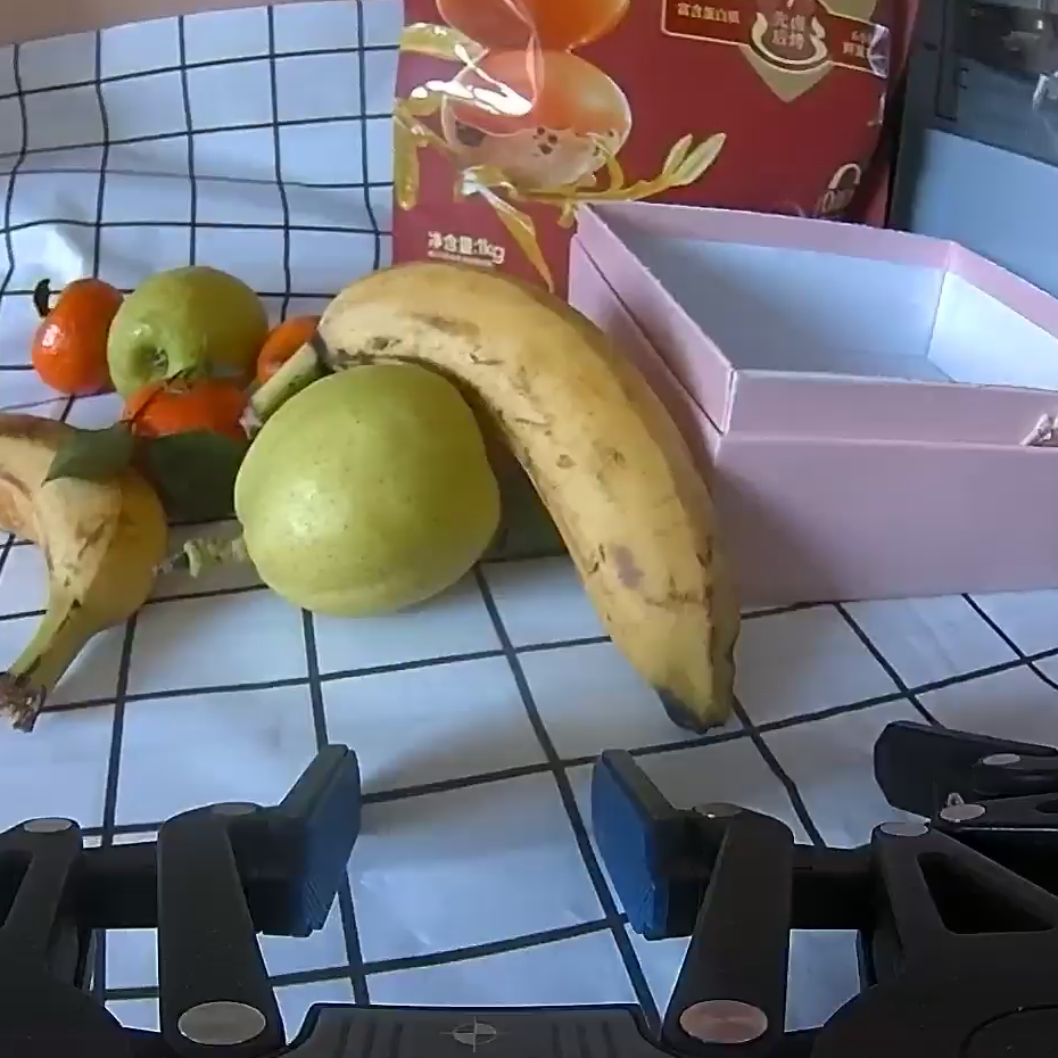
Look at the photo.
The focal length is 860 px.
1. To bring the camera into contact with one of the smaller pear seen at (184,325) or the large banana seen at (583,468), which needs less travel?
the large banana
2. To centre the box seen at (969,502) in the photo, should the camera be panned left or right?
right
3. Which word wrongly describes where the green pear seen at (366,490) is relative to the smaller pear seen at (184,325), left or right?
left
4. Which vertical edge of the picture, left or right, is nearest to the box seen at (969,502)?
right
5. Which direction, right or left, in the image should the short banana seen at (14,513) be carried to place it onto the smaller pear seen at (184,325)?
right
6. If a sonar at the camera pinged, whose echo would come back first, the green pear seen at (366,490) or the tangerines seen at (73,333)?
the green pear
